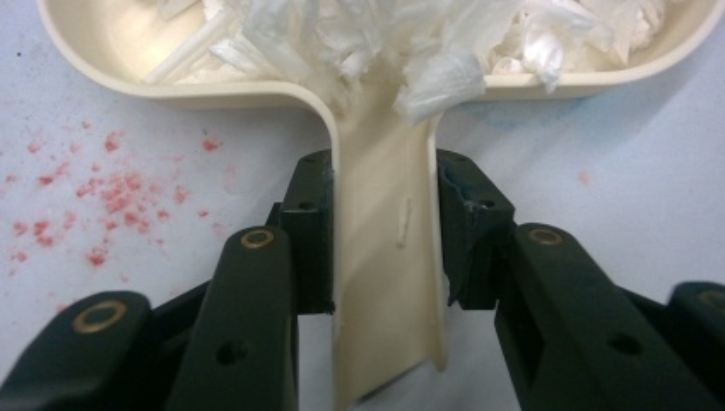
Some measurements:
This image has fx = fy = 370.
What's the distance to the surface at <536, 194> from the camera position?
0.111 m.
Let me know the depth of the shreds @ <342, 33>.
Roughly 0.084 m from the viewpoint.
depth from camera for the surface at <306, 196>
Somewhere near 0.070 m.
Which of the two, the surface at <332, 76> or the surface at <587, 235>, is further from the camera?
the surface at <587, 235>
Say how much deeper the surface at <460, 339> sits than the surface at <423, 107>.
by 0.029 m
Tell me how far into the scene the surface at <108, 122> sits, measured from the camera.
Roughly 0.118 m.
